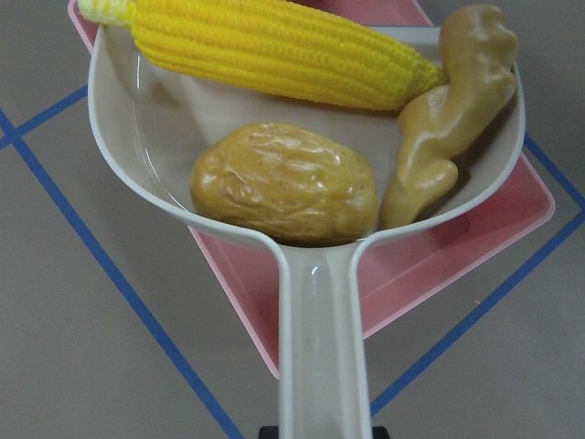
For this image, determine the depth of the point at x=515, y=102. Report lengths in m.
0.217 metres.

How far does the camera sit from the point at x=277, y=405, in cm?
Estimated at 36.6 centimetres.

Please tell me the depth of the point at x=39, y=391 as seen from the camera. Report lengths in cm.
Its depth is about 35.2 centimetres.

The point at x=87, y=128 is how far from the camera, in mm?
Roughly 395 millimetres.

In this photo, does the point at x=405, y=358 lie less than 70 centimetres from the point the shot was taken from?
Yes.

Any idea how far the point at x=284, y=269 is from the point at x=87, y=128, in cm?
32.2 centimetres or so.

